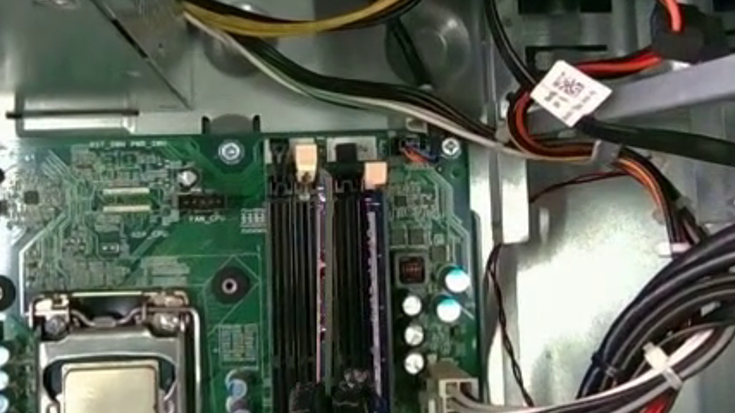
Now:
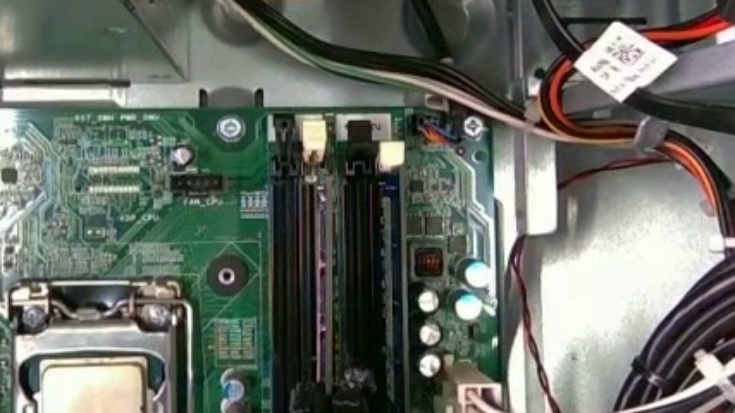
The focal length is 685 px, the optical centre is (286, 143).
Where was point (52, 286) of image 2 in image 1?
[72, 297]
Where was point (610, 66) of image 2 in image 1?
[559, 96]
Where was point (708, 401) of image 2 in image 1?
[654, 388]
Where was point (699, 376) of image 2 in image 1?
[648, 366]
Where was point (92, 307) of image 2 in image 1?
[107, 315]
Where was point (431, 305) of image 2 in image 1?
[414, 309]
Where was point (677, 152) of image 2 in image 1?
[630, 167]
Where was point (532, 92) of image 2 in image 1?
[503, 114]
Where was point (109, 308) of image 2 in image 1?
[123, 317]
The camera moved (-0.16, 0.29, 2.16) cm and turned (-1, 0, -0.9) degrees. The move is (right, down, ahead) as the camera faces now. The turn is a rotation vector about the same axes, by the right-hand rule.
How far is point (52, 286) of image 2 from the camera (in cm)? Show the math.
Match in image 1: (72, 297)
Lens distortion: small
Corrected for the turn = (72, 297) rotated by (1, 0, 0.9) degrees = (71, 281)
Disparity in x = 71 − 52 = 19 px
Pixels from centre = 71 − 286 = -215 px
Depth = (focal length × move right − pixels from centre × move ahead) / disparity = (685 × (-0.16) − (-215) × 2.16) / 19 = (-109.6 − (-464.4)) / 19 = 354.8 / 19 = 18.7 cm
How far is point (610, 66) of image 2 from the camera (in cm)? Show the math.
Match in image 1: (559, 96)
Lens distortion: small
Corrected for the turn = (559, 96) rotated by (1, 0, 0.9) degrees = (560, 88)
Disparity in x = 560 − 610 = -50 px
Pixels from centre = 560 − 286 = 274 px
Depth = (focal length × move right − pixels from centre × move ahead) / disparity = (685 × (-0.16) − 274 × 2.16) / (-50) = (-109.6 − 591.84) / (-50) = -701.44 / (-50) = 14.0 cm
